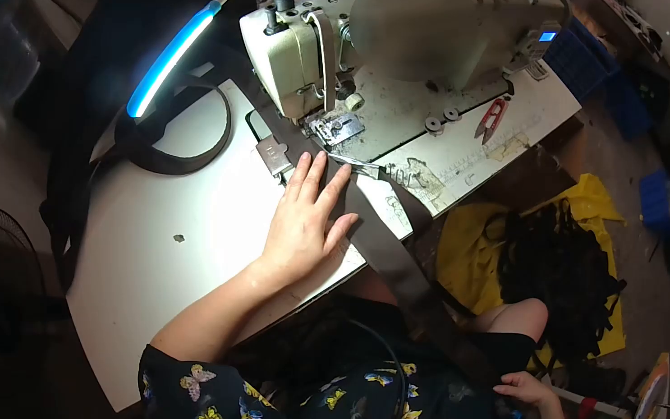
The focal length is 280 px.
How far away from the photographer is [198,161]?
0.368 m

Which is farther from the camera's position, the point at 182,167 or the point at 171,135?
the point at 171,135

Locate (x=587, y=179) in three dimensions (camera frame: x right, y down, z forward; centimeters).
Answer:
(147.4, -21.4, 113.0)

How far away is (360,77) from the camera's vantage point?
431 mm

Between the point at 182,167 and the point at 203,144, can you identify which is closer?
the point at 182,167

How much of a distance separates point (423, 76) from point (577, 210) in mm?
1371

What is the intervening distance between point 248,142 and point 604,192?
1942 millimetres

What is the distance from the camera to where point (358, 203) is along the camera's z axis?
1.239ft

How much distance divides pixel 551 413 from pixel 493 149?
20.31 inches

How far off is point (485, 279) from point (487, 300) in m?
0.093

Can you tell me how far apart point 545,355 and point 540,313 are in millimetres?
738

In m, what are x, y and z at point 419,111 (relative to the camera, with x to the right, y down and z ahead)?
(0.134, -0.162, 0.421)

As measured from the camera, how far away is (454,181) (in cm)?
39.1

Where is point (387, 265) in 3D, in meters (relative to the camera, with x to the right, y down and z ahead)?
(0.067, 0.072, 0.351)

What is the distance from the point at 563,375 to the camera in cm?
87.7

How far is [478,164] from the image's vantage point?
1.309ft

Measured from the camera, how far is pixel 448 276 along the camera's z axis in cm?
105.4

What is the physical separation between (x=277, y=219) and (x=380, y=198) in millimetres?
142

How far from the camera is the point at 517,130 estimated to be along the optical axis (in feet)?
1.371

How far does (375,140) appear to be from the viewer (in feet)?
1.338
